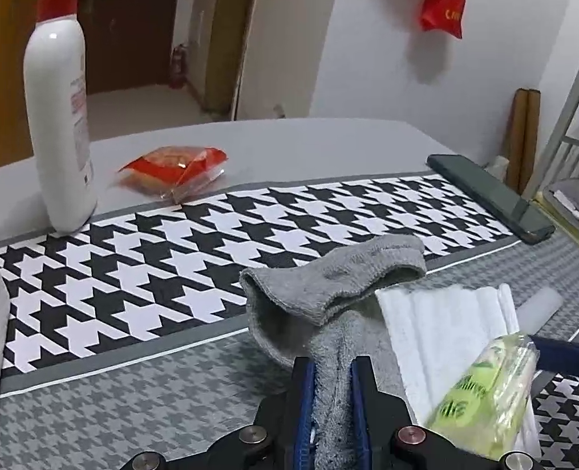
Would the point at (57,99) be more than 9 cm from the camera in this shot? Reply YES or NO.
YES

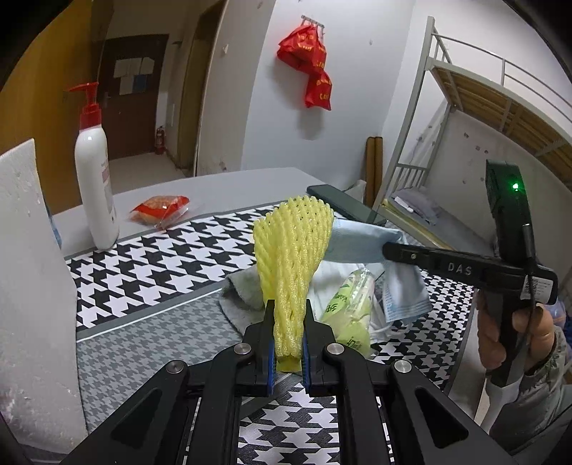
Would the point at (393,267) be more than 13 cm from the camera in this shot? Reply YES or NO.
YES

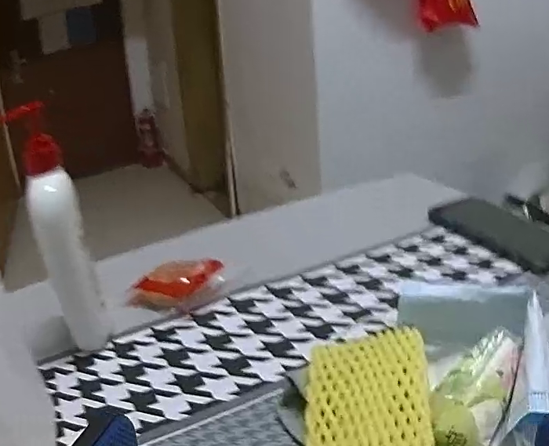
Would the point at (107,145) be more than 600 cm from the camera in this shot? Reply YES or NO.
NO

